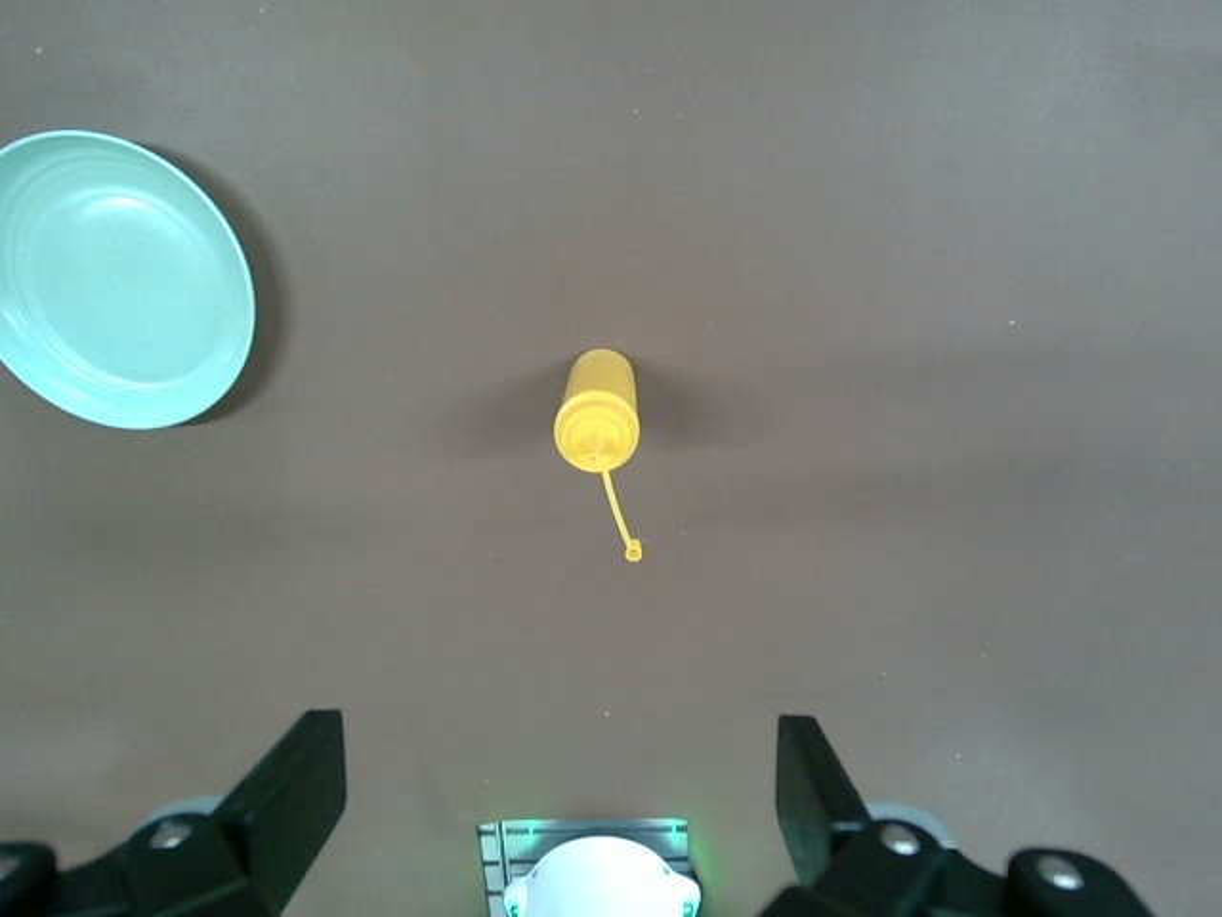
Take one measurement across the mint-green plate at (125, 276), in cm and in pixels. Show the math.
Actual span ≈ 19.6 cm
Edge pixels: (126, 142), (126, 426)
Apparent span = 426 - 142 = 284 px
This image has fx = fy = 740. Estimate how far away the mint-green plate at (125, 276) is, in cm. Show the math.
Distance from the camera = focal length × actual span / apparent span = 740 × 19.6 / 284 = 51.1 cm
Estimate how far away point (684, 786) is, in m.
0.675
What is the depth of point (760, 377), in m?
0.541
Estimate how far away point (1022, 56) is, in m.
0.470
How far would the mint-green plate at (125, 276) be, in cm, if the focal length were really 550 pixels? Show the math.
Distance from the camera = focal length × actual span / apparent span = 550 × 19.6 / 284 = 38.0 cm
